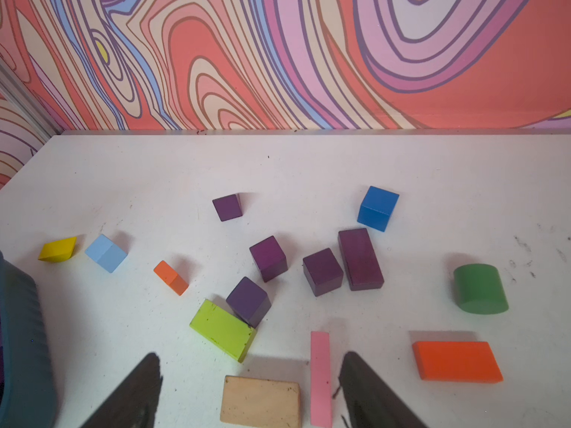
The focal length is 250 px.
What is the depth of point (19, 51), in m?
0.488
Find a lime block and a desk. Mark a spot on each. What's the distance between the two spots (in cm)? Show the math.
Lime block: pixel (221, 328), depth ≈ 24.6 cm
Desk: pixel (447, 185), depth ≈ 29.9 cm
Gap in the image plane ≈ 29.7 cm
Depth gap = 29.9 − 24.6 = 5.3 cm
Distance = √(gap in the image plane² + depth gap²) = √(29.7² + 5.3²) = 30.2 cm
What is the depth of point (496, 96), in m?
0.326
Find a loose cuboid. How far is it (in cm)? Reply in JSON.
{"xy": [359, 259], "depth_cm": 25.4}
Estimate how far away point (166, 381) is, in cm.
24.4
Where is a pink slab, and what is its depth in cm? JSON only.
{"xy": [322, 378], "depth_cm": 19.5}
